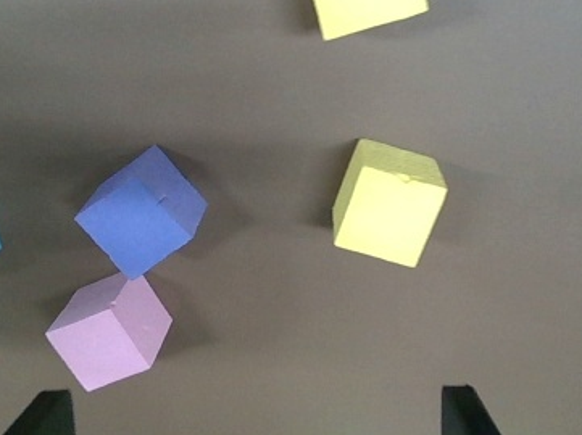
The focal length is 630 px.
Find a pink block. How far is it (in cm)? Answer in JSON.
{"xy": [108, 332], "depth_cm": 46.0}
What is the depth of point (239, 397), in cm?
55.6
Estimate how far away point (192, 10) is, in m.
0.43
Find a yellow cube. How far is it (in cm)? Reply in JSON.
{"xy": [390, 195], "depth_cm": 41.1}
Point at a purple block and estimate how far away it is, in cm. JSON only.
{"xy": [144, 211], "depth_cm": 42.0}
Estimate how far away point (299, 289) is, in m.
0.51
